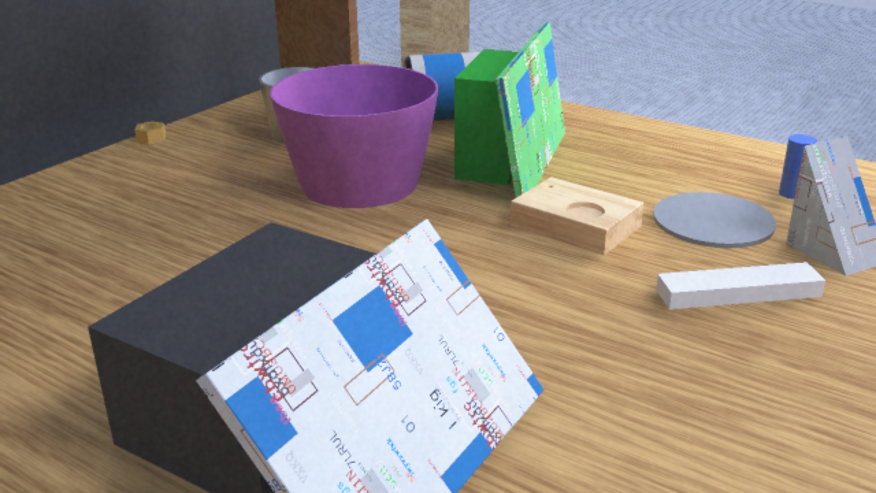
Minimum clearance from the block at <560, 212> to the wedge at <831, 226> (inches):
4.2
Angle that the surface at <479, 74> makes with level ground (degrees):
2
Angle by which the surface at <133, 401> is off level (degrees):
90
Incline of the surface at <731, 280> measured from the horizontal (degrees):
1
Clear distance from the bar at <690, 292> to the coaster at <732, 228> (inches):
2.0
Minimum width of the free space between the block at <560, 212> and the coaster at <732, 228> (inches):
0.5
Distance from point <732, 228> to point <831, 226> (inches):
3.0
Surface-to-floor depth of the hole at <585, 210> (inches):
0.2
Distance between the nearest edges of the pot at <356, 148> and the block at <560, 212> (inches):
3.6
